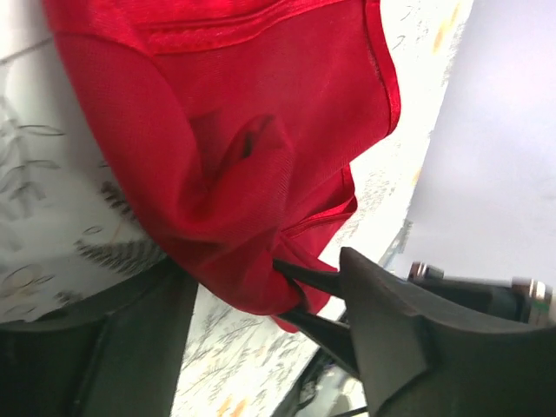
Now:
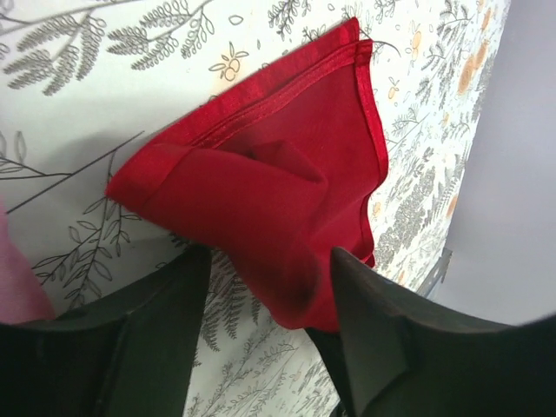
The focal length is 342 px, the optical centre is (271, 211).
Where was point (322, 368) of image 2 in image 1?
[286, 342]
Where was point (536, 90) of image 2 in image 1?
[502, 60]
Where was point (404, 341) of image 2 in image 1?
on the gripper
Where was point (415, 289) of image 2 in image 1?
[377, 259]
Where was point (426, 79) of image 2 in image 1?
[403, 34]
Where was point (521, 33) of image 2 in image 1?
out of view
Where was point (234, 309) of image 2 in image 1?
hidden
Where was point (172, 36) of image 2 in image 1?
out of view
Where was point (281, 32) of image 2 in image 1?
out of view
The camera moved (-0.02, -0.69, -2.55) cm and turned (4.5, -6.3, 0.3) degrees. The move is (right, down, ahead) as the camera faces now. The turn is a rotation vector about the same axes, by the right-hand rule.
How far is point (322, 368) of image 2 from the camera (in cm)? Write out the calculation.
Same point in image 1: (286, 342)
Lens distortion: small
With the camera's turn undone = (286, 342) rotated by (-4.5, 6.3, -0.3) degrees = (326, 375)
Disparity in y = 375 - 368 = 7 px, too small to triangulate
Depth ~ 33.6 cm
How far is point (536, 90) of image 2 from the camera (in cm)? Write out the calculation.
Same point in image 1: (502, 60)
Lens distortion: small
With the camera's turn undone = (502, 60) rotated by (-4.5, 6.3, -0.3) degrees = (552, 79)
Disparity in x = 552 - 536 = 16 px
Pixels from centre = 552 - 271 = 281 px
Depth = (focal length * move right - pixels from centre * move ahead) / disparity = (342 * (-0.02) - 281 * (-2.55)) / 16 = (-6.84 - (-716.55)) / 16 = 709.71 / 16 = 44.4 cm
